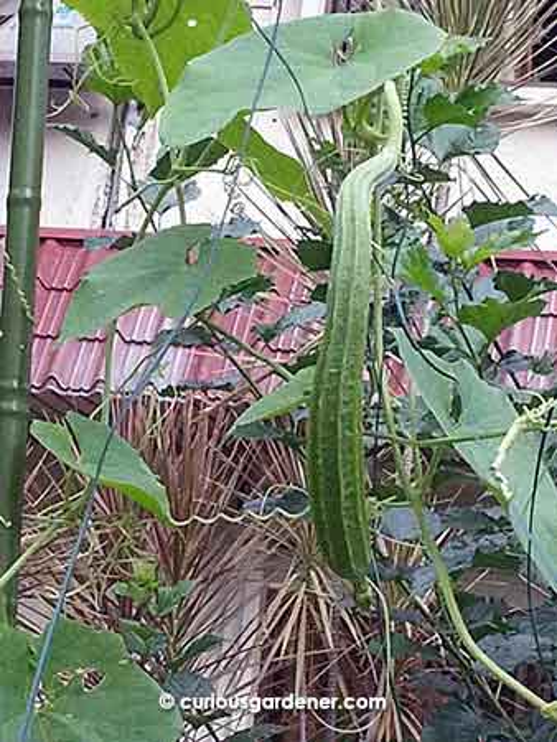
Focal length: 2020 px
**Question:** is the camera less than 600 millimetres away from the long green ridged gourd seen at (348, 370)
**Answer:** No.

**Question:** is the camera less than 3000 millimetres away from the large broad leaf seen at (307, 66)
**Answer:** Yes.

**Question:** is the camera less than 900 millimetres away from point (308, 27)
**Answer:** No.

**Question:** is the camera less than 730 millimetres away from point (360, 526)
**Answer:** No.

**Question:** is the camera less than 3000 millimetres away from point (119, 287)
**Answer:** Yes.

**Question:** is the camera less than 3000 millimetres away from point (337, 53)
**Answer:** Yes.

